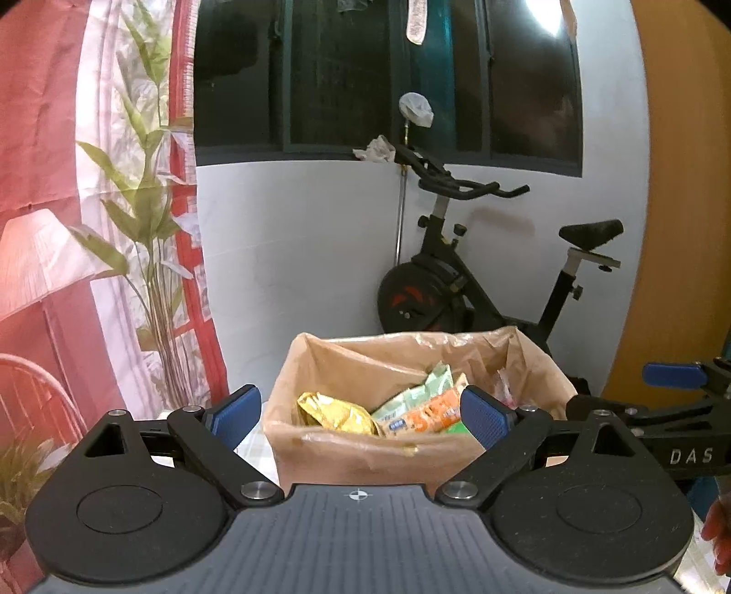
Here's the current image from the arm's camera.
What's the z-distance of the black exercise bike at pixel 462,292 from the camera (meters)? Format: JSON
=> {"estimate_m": 1.32}
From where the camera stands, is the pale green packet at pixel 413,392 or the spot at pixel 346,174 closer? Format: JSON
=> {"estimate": "pale green packet at pixel 413,392"}
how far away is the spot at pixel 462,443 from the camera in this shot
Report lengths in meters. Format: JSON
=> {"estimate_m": 0.24}
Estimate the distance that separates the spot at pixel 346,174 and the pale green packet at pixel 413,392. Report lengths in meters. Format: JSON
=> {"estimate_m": 1.20}
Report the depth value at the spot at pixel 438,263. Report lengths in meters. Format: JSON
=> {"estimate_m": 1.34}
